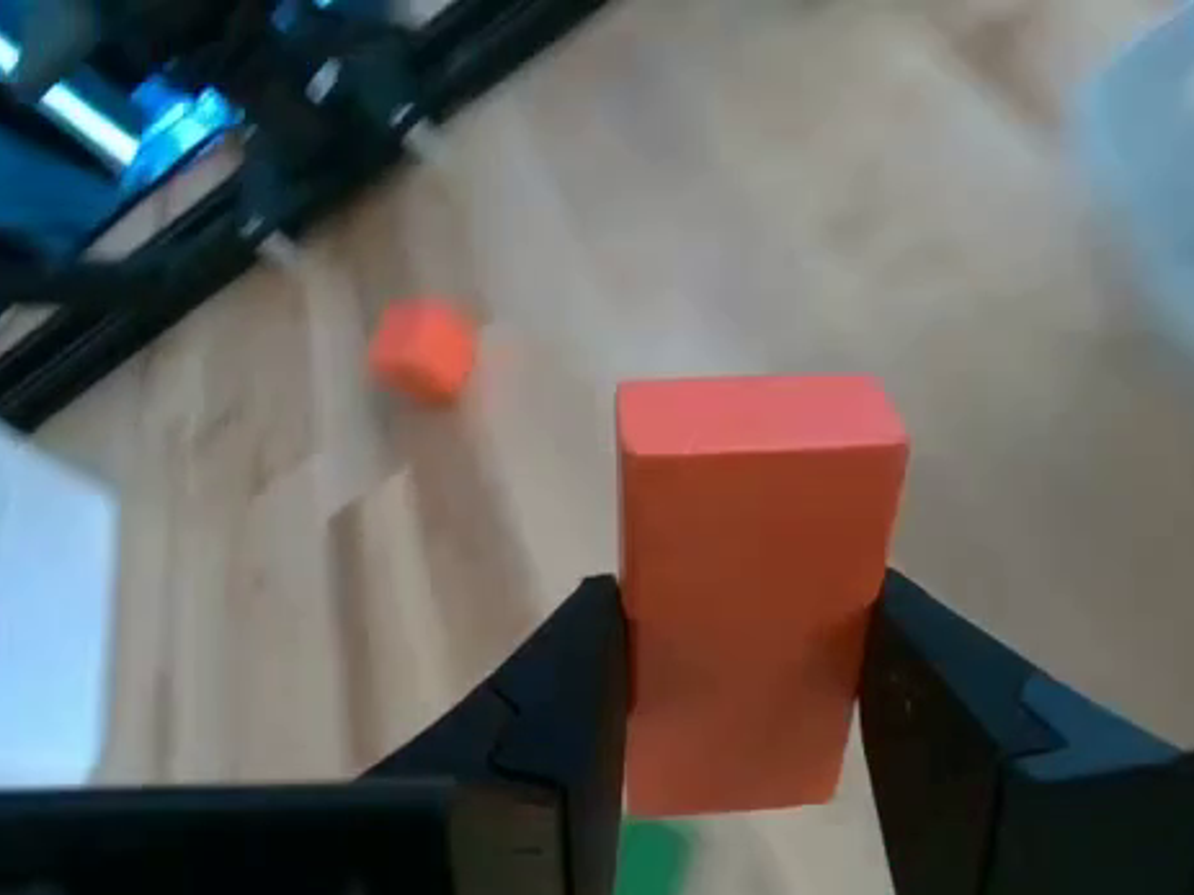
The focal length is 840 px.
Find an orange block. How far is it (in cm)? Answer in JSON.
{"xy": [759, 455], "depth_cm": 8.8}
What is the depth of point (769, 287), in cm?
30.8
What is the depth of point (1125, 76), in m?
0.185
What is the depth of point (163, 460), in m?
0.448
